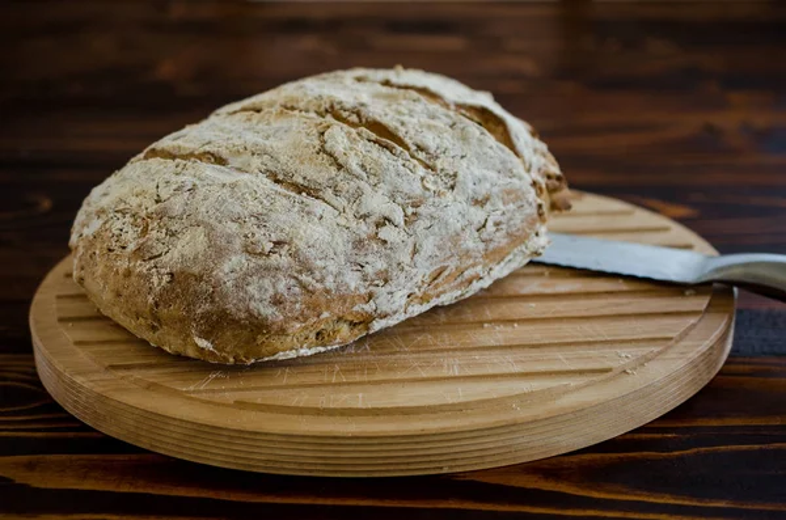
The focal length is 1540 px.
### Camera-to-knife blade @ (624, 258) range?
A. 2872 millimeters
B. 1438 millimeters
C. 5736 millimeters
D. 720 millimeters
D.

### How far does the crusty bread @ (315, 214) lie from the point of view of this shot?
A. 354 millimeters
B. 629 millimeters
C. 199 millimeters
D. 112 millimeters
B.

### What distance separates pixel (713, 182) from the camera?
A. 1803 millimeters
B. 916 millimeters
B.

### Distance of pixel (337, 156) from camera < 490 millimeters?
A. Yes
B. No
B.

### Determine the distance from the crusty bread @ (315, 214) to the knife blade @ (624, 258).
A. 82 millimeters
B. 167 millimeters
B.

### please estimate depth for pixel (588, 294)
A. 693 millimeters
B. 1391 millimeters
A.

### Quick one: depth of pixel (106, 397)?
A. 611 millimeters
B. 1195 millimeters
A.

